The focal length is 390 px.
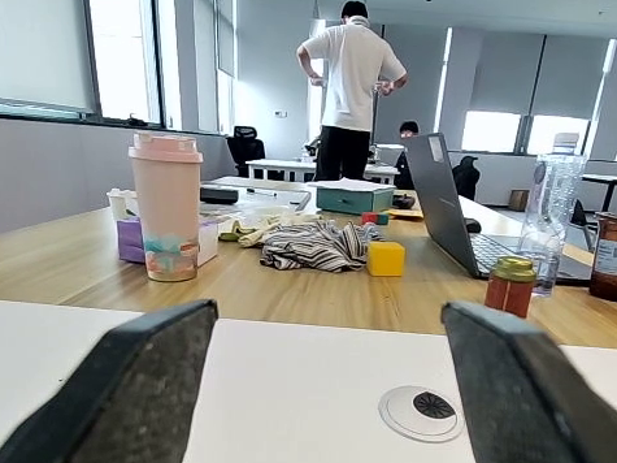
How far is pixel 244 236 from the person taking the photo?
723 mm

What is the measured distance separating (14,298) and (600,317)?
69.6 cm

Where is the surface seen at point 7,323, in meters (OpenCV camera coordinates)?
(-0.282, 0.087, 0.371)

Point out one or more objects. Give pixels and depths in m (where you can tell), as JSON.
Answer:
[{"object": "laptop", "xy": [450, 204]}, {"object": "cup", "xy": [168, 204], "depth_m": 0.512}]

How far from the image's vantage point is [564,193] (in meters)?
0.539

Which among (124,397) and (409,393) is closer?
(124,397)

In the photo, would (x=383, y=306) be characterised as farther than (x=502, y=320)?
Yes

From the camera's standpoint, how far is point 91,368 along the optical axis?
6.1cm

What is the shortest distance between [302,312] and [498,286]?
0.791 ft

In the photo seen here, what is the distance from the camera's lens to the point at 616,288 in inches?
20.89

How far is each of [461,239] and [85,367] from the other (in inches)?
25.33

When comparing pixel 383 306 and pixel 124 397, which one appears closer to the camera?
pixel 124 397

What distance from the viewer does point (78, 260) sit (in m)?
0.577

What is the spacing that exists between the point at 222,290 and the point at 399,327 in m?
0.226

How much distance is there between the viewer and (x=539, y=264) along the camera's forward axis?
556 mm

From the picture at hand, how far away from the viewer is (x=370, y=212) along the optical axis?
3.349 feet

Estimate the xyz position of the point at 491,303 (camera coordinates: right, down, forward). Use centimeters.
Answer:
(22.8, 9.0, 47.6)

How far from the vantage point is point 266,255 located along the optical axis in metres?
0.630
